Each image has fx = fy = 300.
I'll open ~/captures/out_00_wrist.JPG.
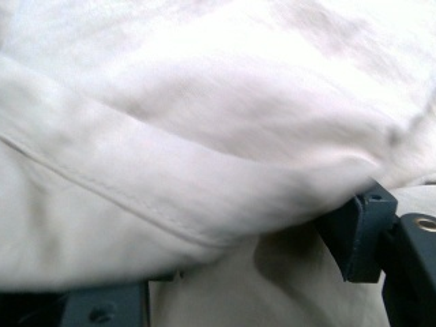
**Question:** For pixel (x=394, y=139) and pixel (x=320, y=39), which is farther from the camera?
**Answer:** pixel (x=320, y=39)

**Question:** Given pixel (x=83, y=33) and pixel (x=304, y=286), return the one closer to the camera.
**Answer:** pixel (x=304, y=286)

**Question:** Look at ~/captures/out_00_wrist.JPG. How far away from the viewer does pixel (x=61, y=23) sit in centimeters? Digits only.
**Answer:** 16.2

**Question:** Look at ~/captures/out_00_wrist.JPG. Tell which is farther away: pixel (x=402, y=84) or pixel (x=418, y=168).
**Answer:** pixel (x=402, y=84)

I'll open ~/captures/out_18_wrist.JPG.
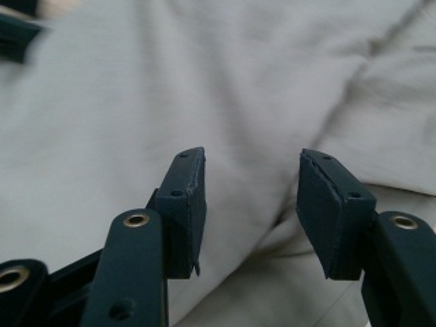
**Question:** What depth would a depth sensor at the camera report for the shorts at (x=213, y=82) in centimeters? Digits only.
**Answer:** 18.7

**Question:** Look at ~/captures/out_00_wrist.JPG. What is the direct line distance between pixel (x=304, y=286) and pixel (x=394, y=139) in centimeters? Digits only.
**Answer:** 9.8

